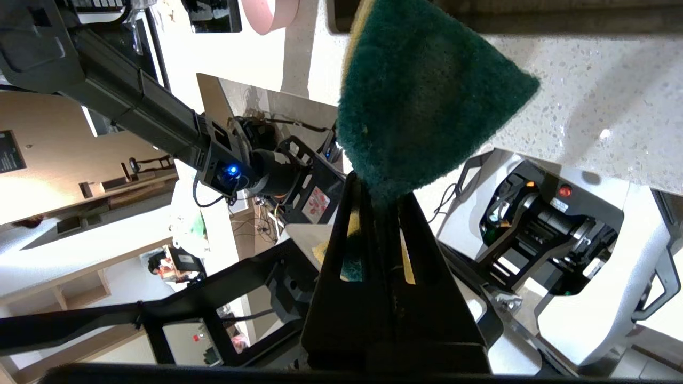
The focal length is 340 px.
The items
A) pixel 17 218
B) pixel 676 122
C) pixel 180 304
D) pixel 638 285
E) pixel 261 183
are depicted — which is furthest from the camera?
pixel 17 218

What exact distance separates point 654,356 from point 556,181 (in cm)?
66.5

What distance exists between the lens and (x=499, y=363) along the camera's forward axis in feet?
1.312

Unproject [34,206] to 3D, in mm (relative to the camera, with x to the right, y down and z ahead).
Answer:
(-2475, 119, 2760)

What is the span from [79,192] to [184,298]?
3373 millimetres

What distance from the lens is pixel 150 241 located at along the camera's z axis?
3.253 m

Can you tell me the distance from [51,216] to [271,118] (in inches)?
79.03

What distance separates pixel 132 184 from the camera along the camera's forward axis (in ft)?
10.260

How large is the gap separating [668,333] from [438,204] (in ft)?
2.423

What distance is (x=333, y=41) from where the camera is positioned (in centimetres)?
46.9

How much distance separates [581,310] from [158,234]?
3377 mm

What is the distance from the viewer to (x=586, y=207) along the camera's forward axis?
0.845 metres

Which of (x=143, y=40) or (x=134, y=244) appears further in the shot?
(x=134, y=244)

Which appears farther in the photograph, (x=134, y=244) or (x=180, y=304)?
(x=134, y=244)

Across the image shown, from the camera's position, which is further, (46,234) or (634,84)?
(46,234)

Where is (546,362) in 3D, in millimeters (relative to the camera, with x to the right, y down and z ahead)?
(232, 192, 380)

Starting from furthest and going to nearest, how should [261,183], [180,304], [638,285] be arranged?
[638,285] → [261,183] → [180,304]

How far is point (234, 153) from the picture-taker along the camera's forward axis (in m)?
0.559

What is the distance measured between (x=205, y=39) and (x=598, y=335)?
4.198 ft

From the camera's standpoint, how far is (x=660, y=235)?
2.425 ft

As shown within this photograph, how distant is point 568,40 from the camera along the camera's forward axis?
257mm

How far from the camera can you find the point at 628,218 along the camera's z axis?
0.773 meters

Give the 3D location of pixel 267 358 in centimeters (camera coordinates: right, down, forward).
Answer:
(-5.4, 12.4, 25.4)
